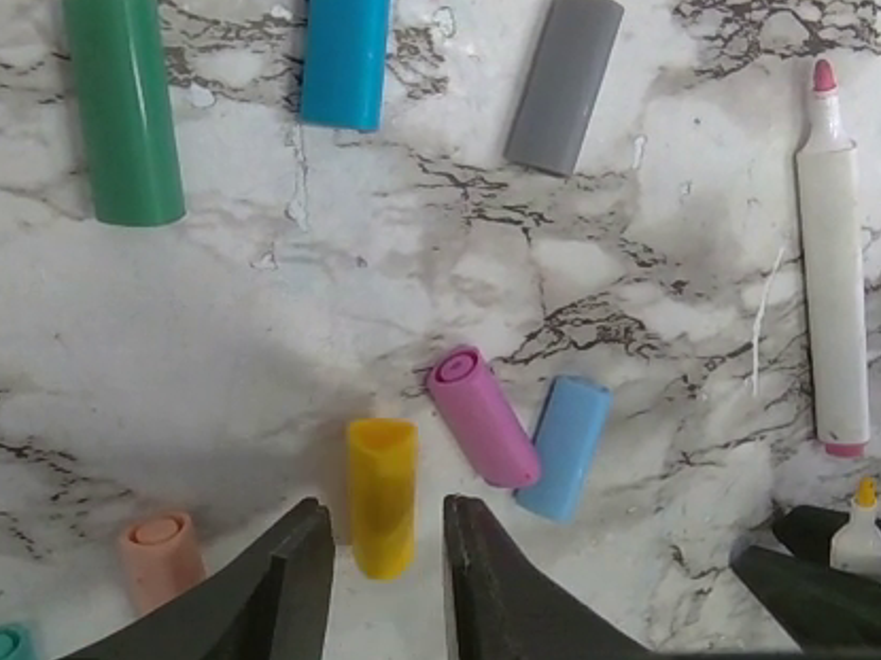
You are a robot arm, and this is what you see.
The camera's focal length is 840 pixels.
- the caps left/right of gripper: right
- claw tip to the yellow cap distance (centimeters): 0.9
